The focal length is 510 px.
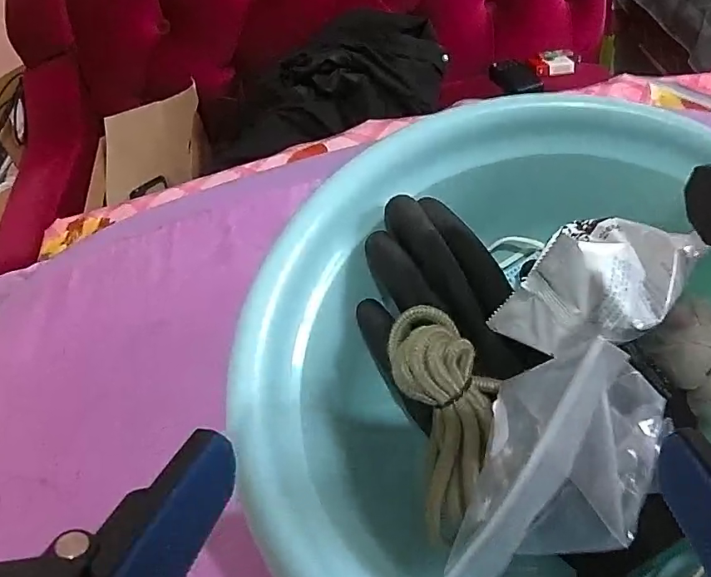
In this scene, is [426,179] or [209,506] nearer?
[209,506]

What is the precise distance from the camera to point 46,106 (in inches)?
33.34

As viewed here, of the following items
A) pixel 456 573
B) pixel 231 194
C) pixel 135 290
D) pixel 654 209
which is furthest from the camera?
pixel 231 194

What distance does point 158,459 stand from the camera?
0.867ft

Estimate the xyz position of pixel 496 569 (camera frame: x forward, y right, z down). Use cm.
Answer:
(15.6, 4.6, 10.0)

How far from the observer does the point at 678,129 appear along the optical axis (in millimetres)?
205

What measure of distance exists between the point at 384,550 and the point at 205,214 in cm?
25.7

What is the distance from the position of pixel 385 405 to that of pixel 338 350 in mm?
41

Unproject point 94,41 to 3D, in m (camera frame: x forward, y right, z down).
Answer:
(0.828, -0.533, -0.472)

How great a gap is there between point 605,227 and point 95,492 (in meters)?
0.307

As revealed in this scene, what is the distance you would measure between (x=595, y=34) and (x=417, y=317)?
1.056 m

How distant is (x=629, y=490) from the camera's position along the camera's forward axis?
143mm

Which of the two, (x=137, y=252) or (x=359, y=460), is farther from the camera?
(x=137, y=252)

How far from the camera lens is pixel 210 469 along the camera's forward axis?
4.17 inches

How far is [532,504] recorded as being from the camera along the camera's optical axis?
0.497 ft

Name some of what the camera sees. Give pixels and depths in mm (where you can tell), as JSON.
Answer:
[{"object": "crumpled clear plastic zip bag", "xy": [567, 469]}, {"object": "silver foil snack packet", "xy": [604, 278], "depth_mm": 167}, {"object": "round turquoise plastic basin", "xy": [284, 510], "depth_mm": 153}, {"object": "purple quilted bed cover", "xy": [101, 361], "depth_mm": 303}, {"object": "coiled olive-green rope", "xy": [442, 377]}, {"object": "black rubber glove", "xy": [426, 261], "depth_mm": 219}]

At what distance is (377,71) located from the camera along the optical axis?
2.539 feet

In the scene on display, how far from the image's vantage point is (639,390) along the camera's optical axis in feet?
0.498
